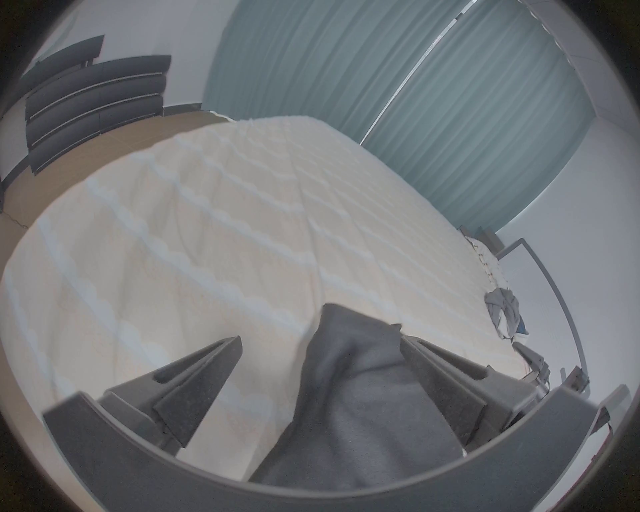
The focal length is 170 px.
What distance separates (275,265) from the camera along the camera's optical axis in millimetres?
178

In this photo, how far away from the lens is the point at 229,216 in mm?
182

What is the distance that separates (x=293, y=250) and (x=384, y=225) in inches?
10.53

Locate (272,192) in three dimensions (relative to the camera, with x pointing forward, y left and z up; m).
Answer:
(0.244, 0.070, 0.096)

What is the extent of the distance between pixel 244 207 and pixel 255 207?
0.048 feet

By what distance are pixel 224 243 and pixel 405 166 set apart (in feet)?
5.227

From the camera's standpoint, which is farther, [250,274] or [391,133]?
[391,133]

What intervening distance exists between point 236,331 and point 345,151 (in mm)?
769

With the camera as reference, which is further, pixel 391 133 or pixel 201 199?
pixel 391 133

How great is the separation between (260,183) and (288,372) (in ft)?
0.798

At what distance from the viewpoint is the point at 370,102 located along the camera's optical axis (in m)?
1.024

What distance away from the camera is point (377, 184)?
58.0 centimetres

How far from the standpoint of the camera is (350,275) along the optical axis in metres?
0.227

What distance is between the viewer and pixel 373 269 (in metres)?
0.262

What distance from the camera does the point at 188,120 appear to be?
1.028 meters

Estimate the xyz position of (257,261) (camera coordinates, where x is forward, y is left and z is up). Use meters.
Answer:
(0.170, 0.062, -0.005)

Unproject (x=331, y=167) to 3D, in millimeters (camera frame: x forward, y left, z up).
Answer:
(438, -33, 241)

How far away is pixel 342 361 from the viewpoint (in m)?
0.125

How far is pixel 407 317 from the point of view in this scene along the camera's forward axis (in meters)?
0.241

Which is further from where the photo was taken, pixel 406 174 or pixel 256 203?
pixel 406 174

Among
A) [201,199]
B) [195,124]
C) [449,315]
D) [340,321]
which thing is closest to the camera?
[340,321]

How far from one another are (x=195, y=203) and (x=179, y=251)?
0.215ft

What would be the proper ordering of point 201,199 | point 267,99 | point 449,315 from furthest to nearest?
1. point 267,99
2. point 449,315
3. point 201,199
